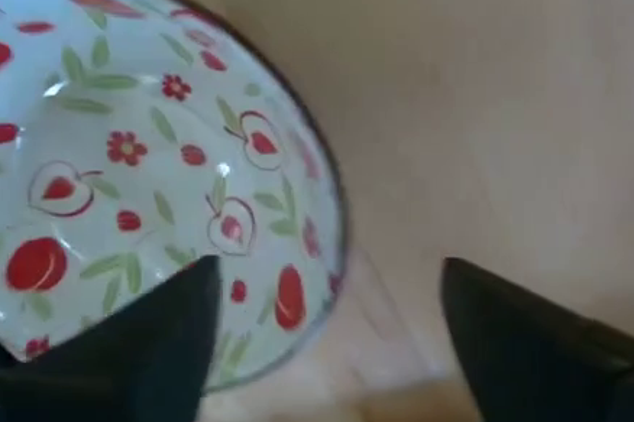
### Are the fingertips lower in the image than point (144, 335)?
no

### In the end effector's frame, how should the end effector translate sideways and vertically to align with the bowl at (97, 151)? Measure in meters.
0.068 meters to the left, 0.022 meters up

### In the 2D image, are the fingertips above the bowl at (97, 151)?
no

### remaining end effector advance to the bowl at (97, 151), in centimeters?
4.3 centimeters

